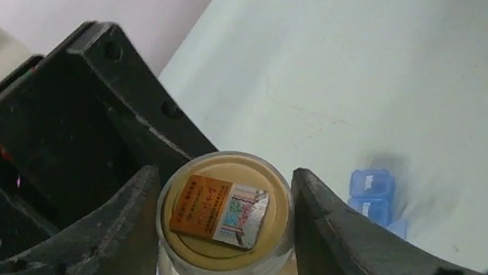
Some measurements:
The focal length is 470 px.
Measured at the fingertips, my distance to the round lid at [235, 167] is 2.1 cm.
